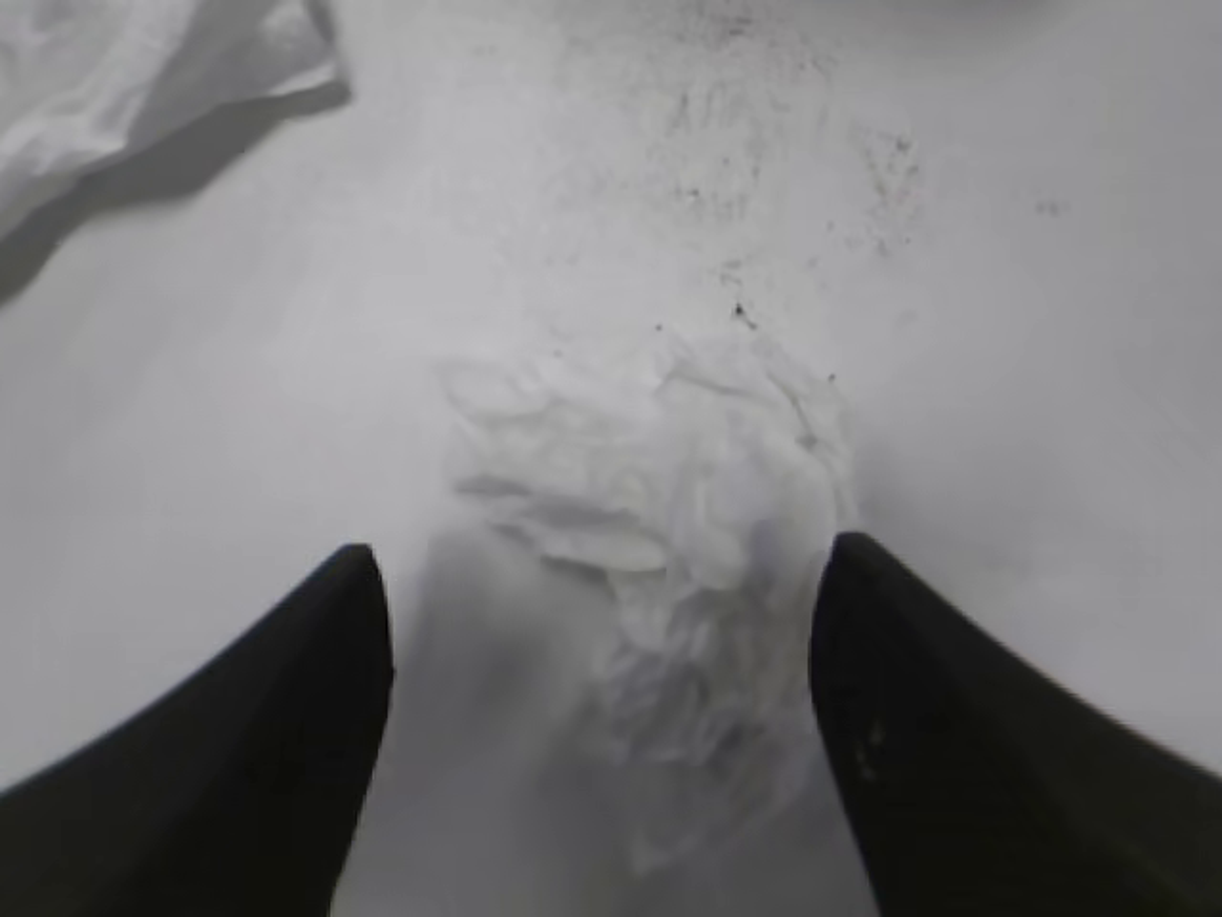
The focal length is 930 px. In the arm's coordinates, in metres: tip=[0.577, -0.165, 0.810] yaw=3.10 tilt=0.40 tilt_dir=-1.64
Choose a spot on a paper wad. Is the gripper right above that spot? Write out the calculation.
Paper wad: pixel (659, 505)
Going straight down, the gripper lands at: (601, 585)
Gap right in the image: about 0.008 m
Gap up in the image: about 0.013 m
Image right, in the arm's axes = (cos(yaw), sin(yaw)) = (cos(3.10), sin(3.10)) = (-0.999, 0.042)
Image up, in the arm's axes = (-sin(yaw), cos(yaw)) = (-0.042, -0.999)
Move = gap right * image right + gap up * image up = 0.008 * (-0.999, 0.042) + 0.013 * (-0.042, -0.999) = (-0.009, -0.013) m
New position = tip + move = (0.577, -0.165) + (-0.009, -0.013) = (0.568, -0.178) m
Distance to move = sqrt((-0.009)^2 + (-0.013)^2) = 0.016 m
Lined up (within 0.02 m)? 0.016 < 0.02, so yes
